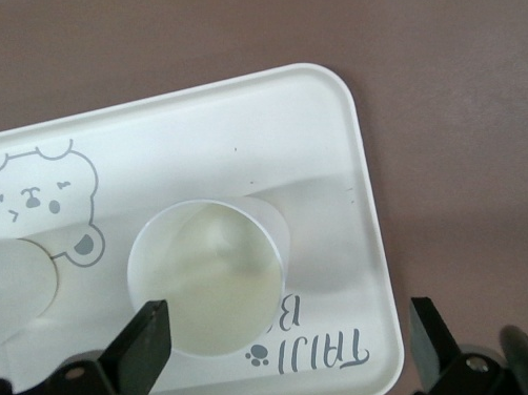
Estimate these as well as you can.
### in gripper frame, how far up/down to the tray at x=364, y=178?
3.5 cm up.

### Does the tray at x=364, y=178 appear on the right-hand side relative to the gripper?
yes

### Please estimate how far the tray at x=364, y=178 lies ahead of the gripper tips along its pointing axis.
10.0 cm.

